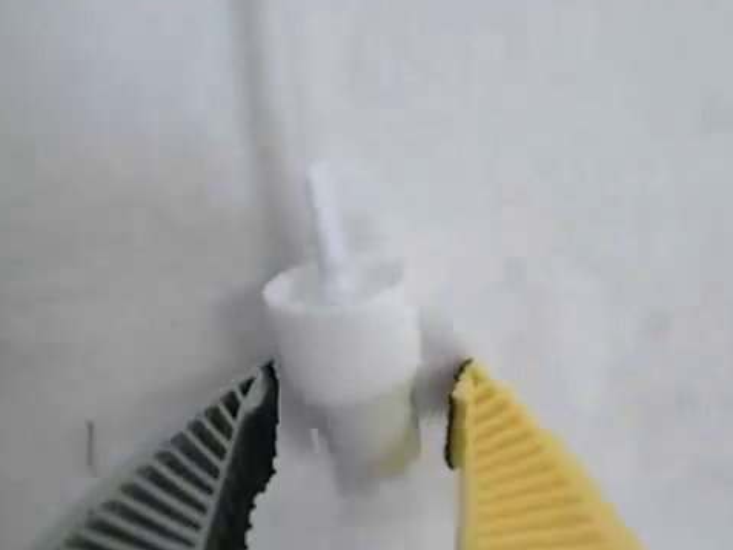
What's the z-distance of the spot at pixel (x=707, y=214) from the camera in mm? Just the number.
118

Depth estimate for the spot at pixel (x=23, y=338), please. Use mm. Just the number.
125

How much distance lies between the spot at pixel (x=420, y=254) and the spot at pixel (x=245, y=232), point to point in mm? Just the number.
31

